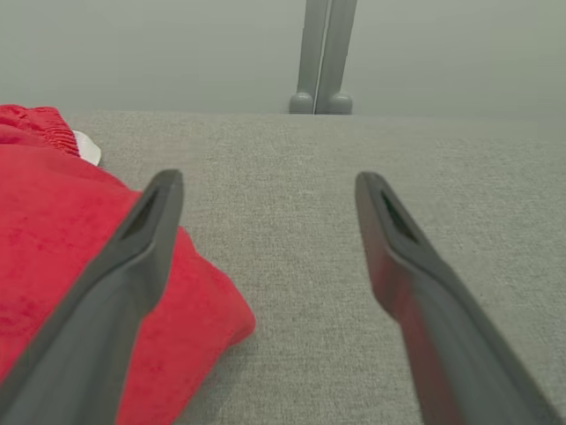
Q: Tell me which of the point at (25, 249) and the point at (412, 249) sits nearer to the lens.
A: point at (412, 249)
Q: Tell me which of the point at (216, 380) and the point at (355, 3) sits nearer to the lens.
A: point at (216, 380)
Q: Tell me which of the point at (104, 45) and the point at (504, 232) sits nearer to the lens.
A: point at (504, 232)
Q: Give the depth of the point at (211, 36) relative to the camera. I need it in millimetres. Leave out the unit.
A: 616
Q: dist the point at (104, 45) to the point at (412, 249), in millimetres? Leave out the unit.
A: 654
